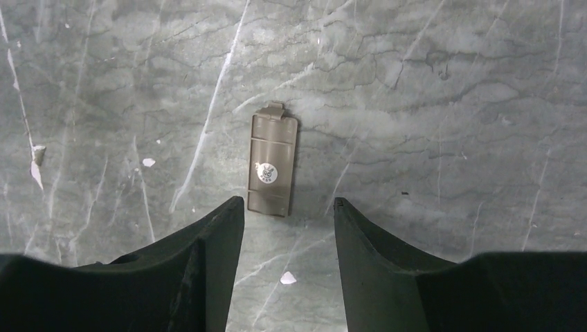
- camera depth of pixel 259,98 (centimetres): 14.8
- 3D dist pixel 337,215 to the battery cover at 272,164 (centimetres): 4.6
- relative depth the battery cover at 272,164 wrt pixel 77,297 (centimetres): 11.3
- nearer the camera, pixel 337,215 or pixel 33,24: pixel 337,215
